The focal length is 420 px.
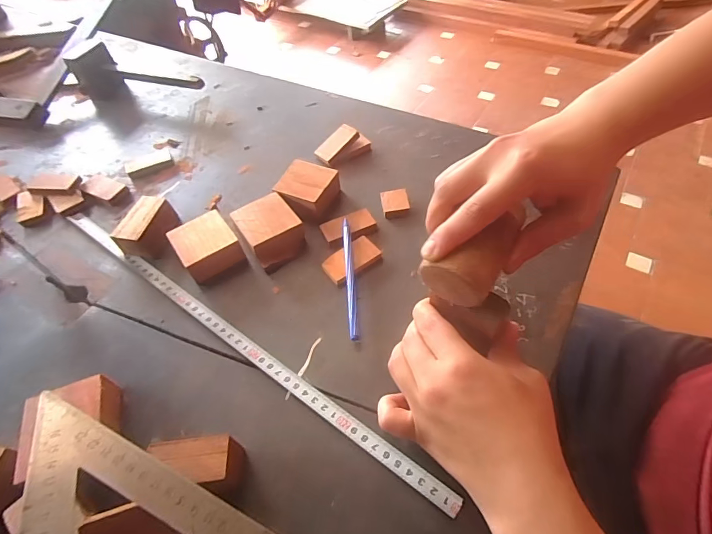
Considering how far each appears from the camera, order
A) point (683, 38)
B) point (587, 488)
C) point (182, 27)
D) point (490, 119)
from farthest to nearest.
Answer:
point (490, 119) > point (182, 27) > point (587, 488) > point (683, 38)

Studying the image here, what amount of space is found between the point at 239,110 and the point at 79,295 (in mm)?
331

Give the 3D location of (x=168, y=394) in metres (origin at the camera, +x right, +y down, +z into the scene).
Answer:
(-0.154, 0.105, 0.350)

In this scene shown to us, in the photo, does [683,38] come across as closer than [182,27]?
Yes

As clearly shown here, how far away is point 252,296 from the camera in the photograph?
1.316 ft

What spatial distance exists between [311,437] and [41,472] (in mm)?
165

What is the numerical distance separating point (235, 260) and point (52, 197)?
0.837ft

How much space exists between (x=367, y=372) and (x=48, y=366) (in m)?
0.28

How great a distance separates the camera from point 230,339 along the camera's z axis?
373 millimetres

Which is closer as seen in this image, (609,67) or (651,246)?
(651,246)

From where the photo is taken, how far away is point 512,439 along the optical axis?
9.38 inches

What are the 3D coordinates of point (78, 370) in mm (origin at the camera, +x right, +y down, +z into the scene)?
(-238, 89, 369)

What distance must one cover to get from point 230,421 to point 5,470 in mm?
149

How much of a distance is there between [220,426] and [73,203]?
0.34m

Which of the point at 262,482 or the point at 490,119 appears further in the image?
the point at 490,119

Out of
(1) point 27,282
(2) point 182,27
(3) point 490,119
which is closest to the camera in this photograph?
(1) point 27,282

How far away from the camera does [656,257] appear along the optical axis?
1.43m

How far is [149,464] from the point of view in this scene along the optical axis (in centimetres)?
27.6

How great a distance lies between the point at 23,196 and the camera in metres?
0.51

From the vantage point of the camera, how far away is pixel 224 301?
401mm

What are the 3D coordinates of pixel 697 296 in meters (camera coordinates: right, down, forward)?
(1.141, 0.098, 1.334)

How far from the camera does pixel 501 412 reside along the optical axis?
244mm

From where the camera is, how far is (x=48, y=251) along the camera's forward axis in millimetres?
462
